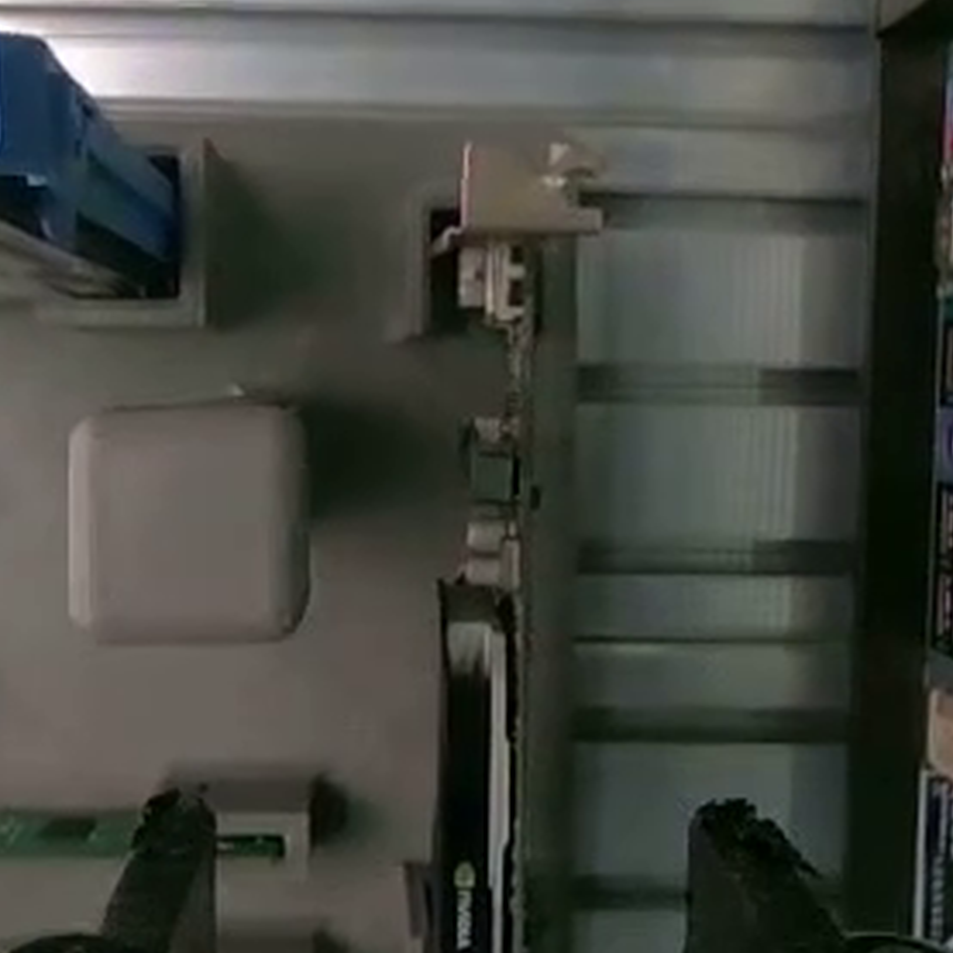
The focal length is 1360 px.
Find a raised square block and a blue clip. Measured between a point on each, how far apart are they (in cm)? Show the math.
Raised square block: pixel (187, 517), depth: about 16.6 cm
Blue clip: pixel (63, 156), depth: about 16.4 cm
Difference across the image: about 4.6 cm
Depth difference = 16.6 - 16.4 = 0.2 cm
Total distance = sqrt(difference across the image^2 + depth difference^2) = sqrt(4.6^2 + 0.2^2) = 4.6 cm
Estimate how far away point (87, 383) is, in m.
0.304
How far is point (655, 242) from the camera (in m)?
0.312
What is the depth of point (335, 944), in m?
0.310
